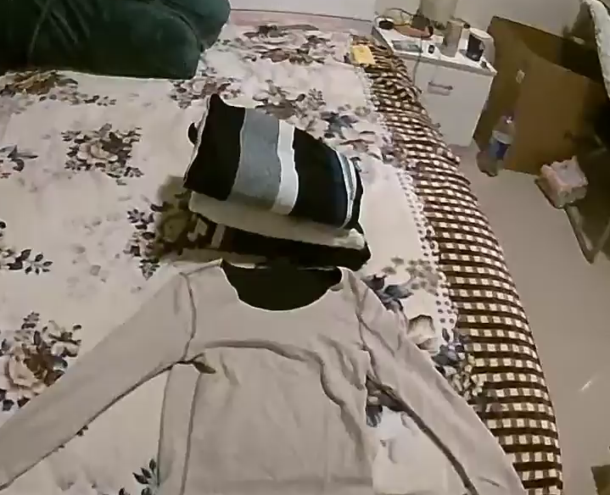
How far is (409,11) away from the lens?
227.6cm

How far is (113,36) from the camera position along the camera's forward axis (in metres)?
1.331

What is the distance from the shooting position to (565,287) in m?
1.924

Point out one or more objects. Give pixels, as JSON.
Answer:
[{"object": "shirt", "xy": [272, 421]}]

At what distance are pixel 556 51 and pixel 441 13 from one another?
29.59 inches

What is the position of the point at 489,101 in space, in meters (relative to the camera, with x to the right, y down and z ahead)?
(0.930, -0.728, 2.356)

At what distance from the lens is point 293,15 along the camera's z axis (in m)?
2.047

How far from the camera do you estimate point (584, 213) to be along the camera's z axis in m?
2.253

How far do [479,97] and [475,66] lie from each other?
0.157m

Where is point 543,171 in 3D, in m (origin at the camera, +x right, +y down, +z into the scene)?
(1.215, -0.418, 2.395)

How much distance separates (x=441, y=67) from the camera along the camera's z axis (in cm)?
208.9

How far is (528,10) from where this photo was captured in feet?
7.471

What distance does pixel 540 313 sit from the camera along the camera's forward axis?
178.8cm
